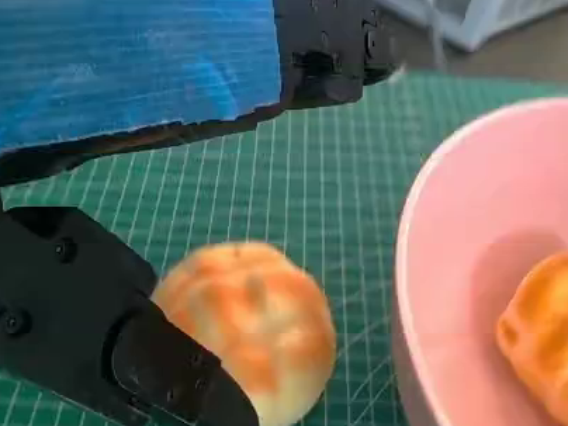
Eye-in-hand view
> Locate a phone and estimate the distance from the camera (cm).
Not in the image.
> round bun visible? Return a boolean.
True
> Estimate how far the surface at [208, 319] lies from the surface at [273, 262] in the physical scene. (Unit: cm)
Around 3.8 cm.
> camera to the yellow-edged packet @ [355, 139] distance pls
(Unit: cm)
Not in frame.
> Judging from the image, how far is the surface at [377, 329] from the surface at [556, 28] (cm)?
Around 164.7 cm.
